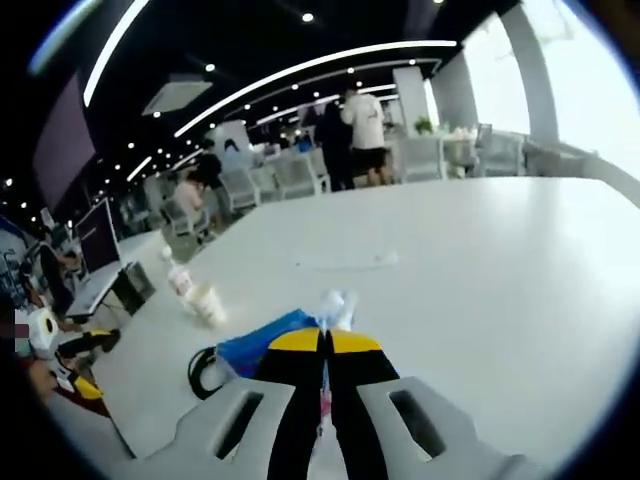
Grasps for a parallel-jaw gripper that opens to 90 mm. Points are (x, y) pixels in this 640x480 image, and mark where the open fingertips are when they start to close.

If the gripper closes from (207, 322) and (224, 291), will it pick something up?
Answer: No

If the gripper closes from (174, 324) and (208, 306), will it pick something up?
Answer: No

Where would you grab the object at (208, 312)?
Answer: [[188, 314], [221, 291]]

